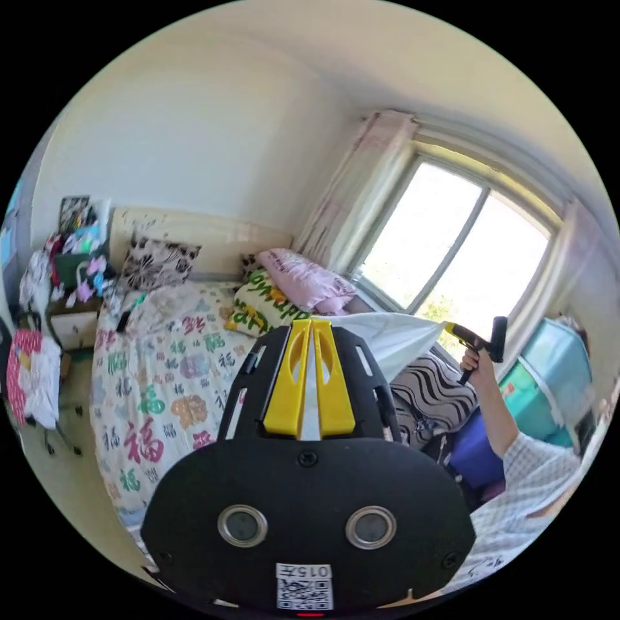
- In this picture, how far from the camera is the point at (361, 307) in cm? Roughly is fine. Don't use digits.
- one hundred forty-six centimetres
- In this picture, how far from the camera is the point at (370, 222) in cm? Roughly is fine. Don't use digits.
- one hundred fifty-two centimetres
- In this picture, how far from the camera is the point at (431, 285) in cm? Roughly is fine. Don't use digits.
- one hundred twenty-five centimetres
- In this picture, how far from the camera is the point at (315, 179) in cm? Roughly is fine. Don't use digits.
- one hundred sixty-eight centimetres
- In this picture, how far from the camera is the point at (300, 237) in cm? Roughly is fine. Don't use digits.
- one hundred eighty-two centimetres
